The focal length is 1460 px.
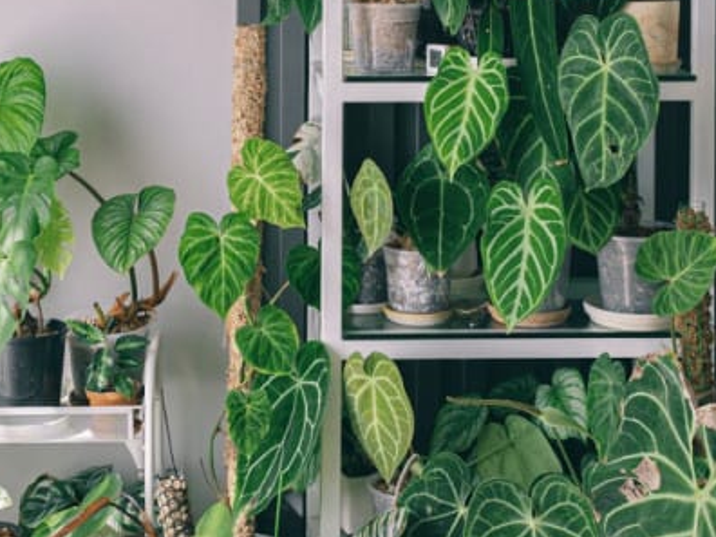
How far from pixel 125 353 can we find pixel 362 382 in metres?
0.47

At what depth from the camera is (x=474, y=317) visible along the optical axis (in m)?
2.69

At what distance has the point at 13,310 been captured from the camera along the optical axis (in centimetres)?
263

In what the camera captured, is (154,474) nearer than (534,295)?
No

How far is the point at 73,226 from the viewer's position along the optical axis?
296 centimetres

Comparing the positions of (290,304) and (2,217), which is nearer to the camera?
(2,217)

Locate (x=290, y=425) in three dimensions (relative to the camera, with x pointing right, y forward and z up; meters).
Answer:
(-0.12, 2.53, -0.27)

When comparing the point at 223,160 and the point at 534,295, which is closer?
the point at 534,295

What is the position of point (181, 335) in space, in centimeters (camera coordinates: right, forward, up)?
(-36, 300, -14)

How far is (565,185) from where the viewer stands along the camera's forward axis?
2.56 m

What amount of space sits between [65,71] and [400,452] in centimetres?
105

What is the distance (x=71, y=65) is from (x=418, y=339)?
928 mm

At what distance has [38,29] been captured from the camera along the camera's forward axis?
2.90 m

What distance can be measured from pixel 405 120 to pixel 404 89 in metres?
0.48

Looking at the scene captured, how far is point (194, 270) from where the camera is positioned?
259 centimetres

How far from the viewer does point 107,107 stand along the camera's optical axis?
9.63 ft

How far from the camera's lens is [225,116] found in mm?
2964

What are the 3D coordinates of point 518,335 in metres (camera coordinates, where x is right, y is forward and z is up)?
(0.28, 2.62, -0.12)

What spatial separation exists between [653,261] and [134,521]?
1.03 m

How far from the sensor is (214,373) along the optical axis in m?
3.02

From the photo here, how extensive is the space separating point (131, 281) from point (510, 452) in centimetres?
81
